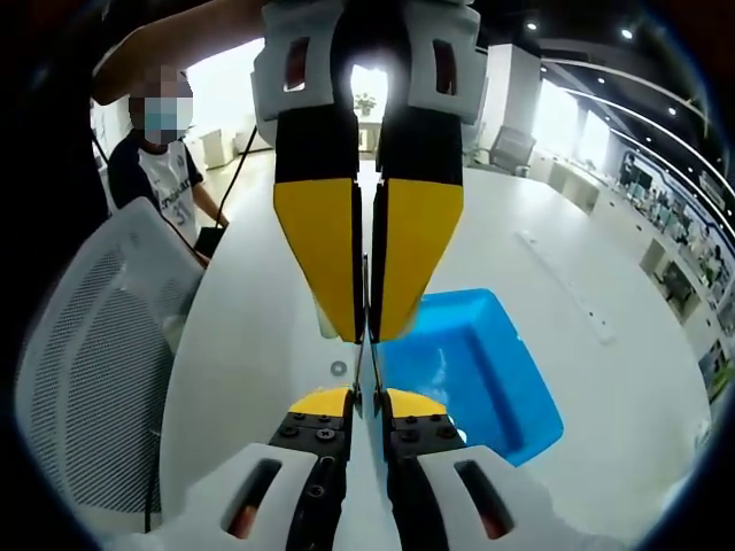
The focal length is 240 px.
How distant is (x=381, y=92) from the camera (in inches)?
98.09

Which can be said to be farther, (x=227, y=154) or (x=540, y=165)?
(x=227, y=154)

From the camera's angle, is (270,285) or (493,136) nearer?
(270,285)

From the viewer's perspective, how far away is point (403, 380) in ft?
0.677

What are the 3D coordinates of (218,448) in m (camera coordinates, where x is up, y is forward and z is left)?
(-0.144, 0.141, 0.130)

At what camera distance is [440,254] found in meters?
0.063

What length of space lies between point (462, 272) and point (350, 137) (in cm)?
30.8

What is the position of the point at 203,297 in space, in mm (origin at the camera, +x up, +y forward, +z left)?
(-23, 265, 218)

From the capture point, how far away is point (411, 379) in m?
0.208

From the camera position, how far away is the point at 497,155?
6.741 feet

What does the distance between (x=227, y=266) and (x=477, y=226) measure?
44.4cm

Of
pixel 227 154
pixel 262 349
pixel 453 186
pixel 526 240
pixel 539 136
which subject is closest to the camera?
pixel 453 186

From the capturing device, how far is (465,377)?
0.689 ft

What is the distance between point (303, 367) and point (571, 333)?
34.7 centimetres

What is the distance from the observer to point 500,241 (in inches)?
15.89

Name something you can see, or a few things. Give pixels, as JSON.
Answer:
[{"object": "tweezers", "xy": [365, 332]}]

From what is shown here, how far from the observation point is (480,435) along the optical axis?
0.165 meters

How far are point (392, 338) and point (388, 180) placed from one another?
45mm
